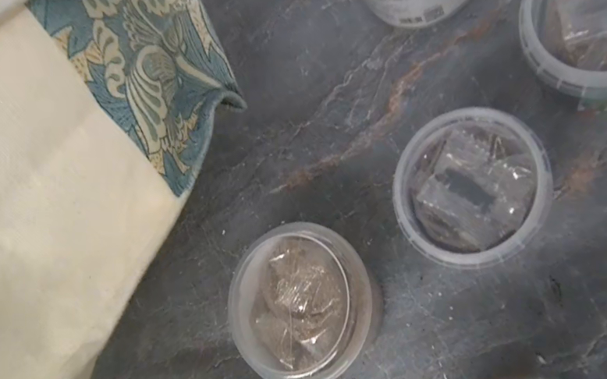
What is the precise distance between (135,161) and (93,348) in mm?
81

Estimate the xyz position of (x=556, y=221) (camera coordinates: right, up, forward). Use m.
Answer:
(0.134, -0.017, 0.275)

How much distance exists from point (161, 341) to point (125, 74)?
195 millimetres

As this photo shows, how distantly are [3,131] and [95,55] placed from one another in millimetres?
51

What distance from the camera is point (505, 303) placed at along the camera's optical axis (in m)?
0.277

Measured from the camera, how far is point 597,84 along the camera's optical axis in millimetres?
224

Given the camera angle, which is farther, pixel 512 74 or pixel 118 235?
pixel 512 74

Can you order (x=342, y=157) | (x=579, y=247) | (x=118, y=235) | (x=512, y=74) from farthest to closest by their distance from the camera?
(x=342, y=157) > (x=512, y=74) > (x=579, y=247) > (x=118, y=235)

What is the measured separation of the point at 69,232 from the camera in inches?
8.94

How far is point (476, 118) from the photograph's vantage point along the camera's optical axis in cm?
24.1

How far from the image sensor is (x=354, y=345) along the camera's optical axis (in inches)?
9.87

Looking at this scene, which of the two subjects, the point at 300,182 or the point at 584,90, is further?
the point at 300,182

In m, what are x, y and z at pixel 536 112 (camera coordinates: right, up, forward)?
(0.128, 0.038, 0.291)

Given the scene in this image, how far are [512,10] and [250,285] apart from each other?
8.18 inches

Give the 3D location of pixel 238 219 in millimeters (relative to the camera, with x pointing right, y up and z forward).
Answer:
(-45, -21, 361)

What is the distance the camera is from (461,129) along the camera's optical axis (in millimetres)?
245

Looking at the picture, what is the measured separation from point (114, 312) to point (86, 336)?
15 mm

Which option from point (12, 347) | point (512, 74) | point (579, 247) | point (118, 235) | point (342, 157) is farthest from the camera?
point (342, 157)

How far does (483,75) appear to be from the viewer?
0.308m

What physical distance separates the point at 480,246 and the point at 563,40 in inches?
3.60

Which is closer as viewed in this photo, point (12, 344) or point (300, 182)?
point (12, 344)

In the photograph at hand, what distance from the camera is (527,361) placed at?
0.267 m

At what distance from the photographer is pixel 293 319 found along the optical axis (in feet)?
0.866
